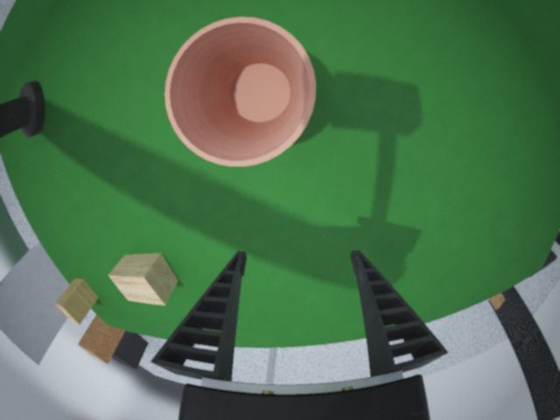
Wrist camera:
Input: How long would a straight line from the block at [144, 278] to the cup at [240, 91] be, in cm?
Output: 22.8 cm
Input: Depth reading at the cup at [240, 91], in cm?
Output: 15.3 cm
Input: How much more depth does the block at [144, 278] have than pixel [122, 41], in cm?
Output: 8.9 cm
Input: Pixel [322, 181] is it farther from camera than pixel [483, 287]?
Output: No
